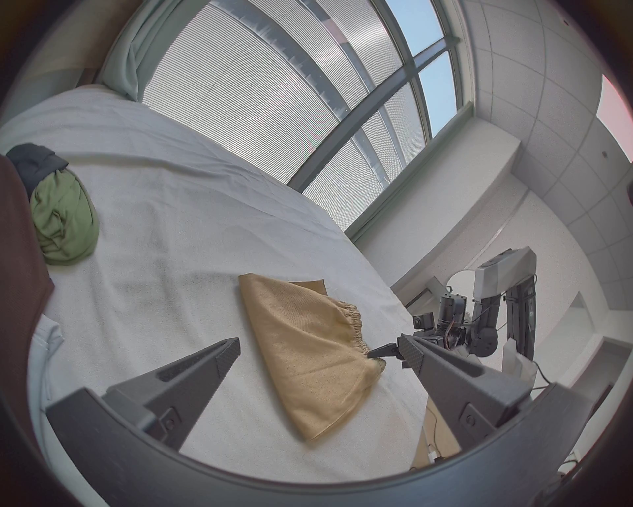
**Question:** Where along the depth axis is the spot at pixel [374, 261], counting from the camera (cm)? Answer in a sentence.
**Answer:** Measured from the camera, the spot at pixel [374, 261] is 202.3 centimetres away.

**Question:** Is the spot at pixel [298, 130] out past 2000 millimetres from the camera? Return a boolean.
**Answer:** false

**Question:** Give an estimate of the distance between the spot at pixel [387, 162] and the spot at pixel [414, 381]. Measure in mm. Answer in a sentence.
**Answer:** The direct distance between the spot at pixel [387, 162] and the spot at pixel [414, 381] works out to 1981 millimetres.

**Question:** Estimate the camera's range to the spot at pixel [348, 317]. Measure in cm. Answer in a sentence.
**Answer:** The depth of the spot at pixel [348, 317] is 32.0 centimetres.

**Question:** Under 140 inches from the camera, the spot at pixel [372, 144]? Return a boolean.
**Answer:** true

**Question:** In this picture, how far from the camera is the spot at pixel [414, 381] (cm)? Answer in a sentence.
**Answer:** Looking through the camera, the spot at pixel [414, 381] is about 39.6 centimetres away.

